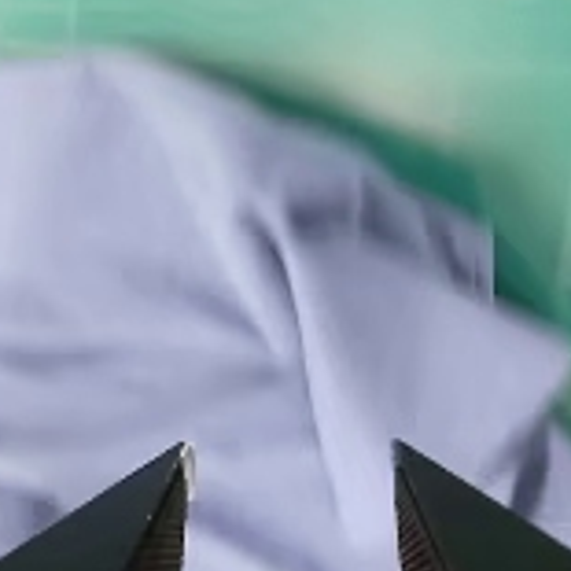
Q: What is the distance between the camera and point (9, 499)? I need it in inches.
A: 18.3 inches or so.
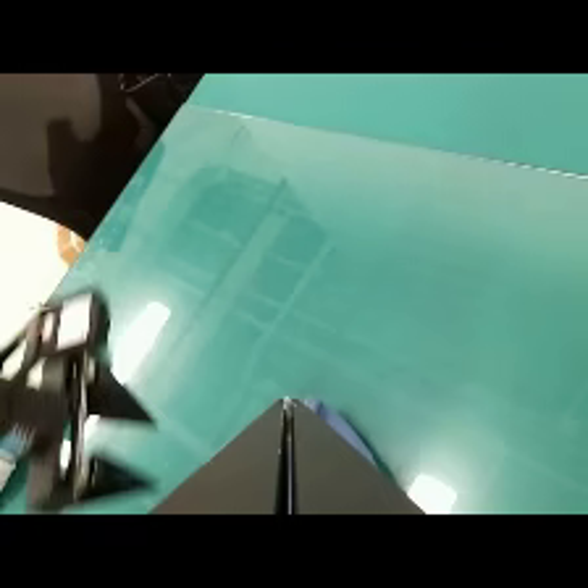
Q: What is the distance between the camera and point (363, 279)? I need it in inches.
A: 27.0 inches or so.
